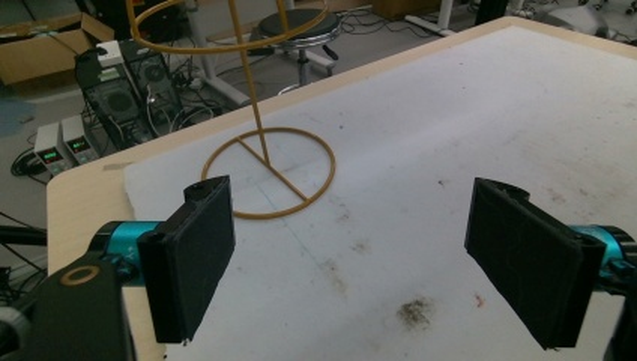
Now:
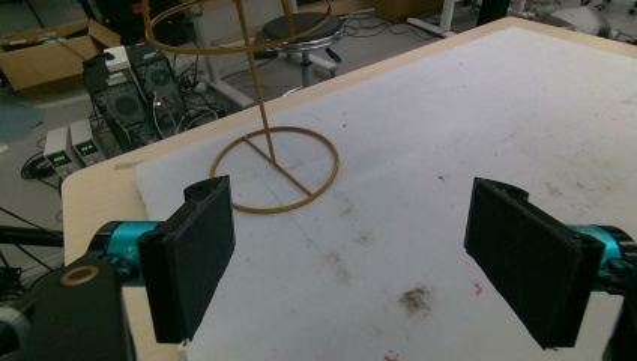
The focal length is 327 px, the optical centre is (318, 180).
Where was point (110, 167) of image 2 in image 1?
[98, 168]
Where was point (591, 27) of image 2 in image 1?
[588, 27]
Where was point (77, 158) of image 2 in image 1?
[69, 155]
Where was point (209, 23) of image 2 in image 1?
[204, 18]
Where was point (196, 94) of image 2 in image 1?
[191, 90]
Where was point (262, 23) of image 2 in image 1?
[257, 19]
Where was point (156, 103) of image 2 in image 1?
[150, 99]
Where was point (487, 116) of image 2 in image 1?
[487, 118]
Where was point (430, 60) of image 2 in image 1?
[429, 60]
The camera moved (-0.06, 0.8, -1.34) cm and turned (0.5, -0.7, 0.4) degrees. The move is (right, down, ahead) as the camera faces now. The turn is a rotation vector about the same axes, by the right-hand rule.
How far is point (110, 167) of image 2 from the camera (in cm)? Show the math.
Match in image 1: (98, 168)
Lens distortion: small
With the camera's turn undone = (98, 168) rotated by (-0.5, 0.7, -0.4) degrees = (104, 172)
Parallax in x = 104 - 110 = -6 px, too small to triangulate
Depth by eye ≈ 46.7 cm
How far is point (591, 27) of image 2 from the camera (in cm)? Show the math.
Match in image 1: (588, 27)
Lens distortion: small
With the camera's turn undone = (588, 27) rotated by (-0.5, 0.7, -0.4) degrees = (593, 27)
Parallax in x = 593 - 591 = 2 px, too small to triangulate
Depth by eye ≈ 172.2 cm
